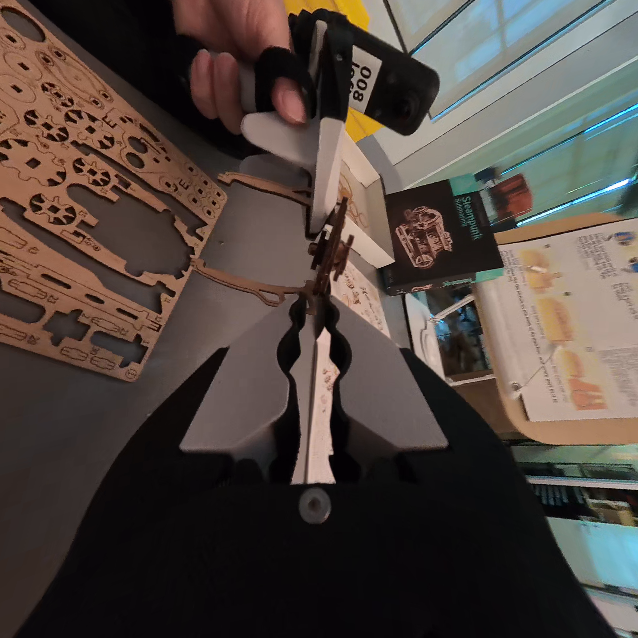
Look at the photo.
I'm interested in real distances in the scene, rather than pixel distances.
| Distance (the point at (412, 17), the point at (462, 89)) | 2.9 ft. |
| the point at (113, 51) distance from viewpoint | 0.6 ft. |
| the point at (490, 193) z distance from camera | 11.3 ft. |
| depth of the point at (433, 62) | 8.1 ft. |
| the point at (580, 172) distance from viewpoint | 12.4 ft. |
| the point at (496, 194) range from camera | 11.3 ft. |
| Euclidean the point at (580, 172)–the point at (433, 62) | 9.8 ft. |
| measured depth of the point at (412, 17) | 7.1 ft. |
